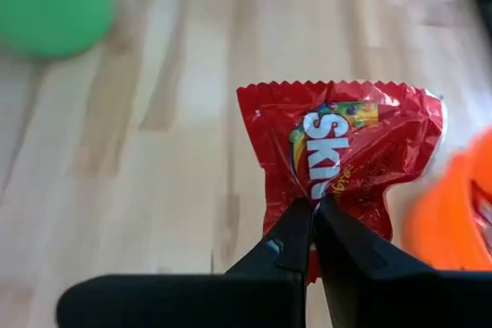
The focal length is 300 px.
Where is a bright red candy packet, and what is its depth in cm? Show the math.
Location: (346, 136)
Opposite edges: (258, 160), (428, 160)
Size in the image = 428 - 258 = 170 px
Real size ≈ 6.1 cm
Depth = focal length · real size / size in the image = 300 · 6.1 / 170 = 10.8 cm
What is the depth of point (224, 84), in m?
0.32
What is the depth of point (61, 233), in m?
0.24
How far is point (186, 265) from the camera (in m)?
0.25
